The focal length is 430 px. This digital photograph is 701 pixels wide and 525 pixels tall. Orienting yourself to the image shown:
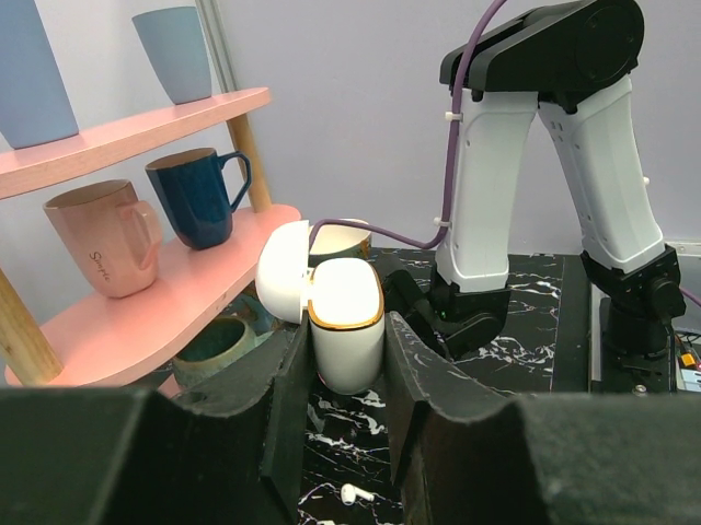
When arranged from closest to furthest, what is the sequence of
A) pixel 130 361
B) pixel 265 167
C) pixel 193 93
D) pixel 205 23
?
pixel 130 361
pixel 193 93
pixel 205 23
pixel 265 167

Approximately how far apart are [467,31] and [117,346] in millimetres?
696

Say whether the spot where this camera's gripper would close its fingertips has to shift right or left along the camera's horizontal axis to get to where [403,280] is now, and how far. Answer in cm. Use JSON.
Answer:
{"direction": "right", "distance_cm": 5.0}

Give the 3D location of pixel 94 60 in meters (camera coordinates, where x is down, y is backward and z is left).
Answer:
(-0.334, -0.685, 0.417)

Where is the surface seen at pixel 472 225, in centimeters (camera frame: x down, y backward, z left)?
(-3.7, -38.5, -10.9)

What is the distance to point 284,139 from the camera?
956 mm

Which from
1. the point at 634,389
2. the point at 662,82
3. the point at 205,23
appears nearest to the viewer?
the point at 634,389

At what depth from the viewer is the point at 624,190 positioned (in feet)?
1.288

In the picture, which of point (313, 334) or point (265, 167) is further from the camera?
point (265, 167)

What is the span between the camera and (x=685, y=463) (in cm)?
3.1

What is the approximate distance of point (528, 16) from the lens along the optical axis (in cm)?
35.1

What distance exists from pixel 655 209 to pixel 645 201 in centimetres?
40.8

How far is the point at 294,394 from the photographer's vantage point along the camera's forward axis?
0.257ft

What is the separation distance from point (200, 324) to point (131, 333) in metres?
0.062

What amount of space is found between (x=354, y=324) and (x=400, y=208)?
81.7 centimetres

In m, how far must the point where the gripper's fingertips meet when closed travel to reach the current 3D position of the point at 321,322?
0.030

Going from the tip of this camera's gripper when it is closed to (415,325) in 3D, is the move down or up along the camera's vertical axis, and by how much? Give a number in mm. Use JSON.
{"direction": "down", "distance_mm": 38}

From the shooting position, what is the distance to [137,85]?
29.70 inches

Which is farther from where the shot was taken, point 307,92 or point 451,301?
point 307,92

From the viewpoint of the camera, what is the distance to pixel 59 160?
0.299 metres

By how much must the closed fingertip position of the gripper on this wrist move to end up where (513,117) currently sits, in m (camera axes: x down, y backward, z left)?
(-0.138, -0.190, -0.130)

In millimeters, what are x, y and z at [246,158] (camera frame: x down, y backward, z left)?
(-149, -584, 144)

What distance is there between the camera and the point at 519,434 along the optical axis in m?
0.033

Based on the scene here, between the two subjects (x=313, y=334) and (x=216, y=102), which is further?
(x=216, y=102)

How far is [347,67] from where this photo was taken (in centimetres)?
81.8

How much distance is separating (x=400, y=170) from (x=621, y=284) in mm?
516
